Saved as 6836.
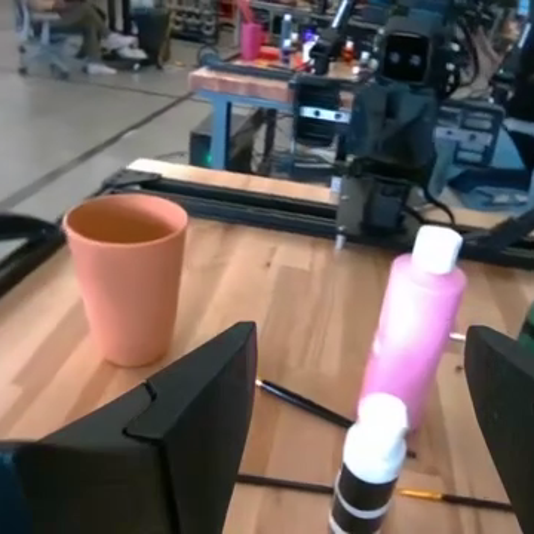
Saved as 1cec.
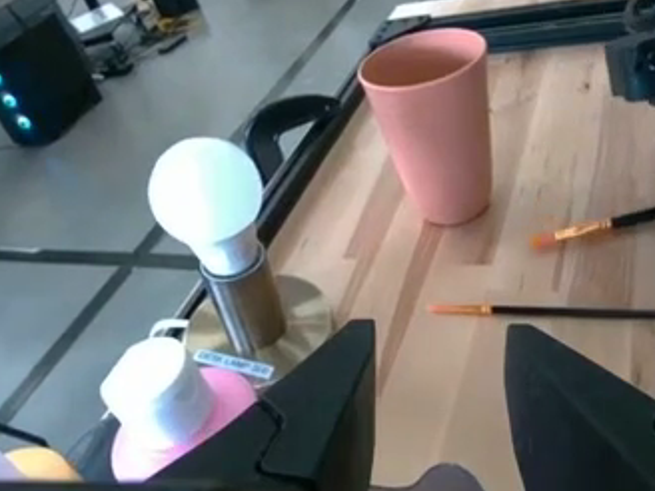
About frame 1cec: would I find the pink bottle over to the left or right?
left
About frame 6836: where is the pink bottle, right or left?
right
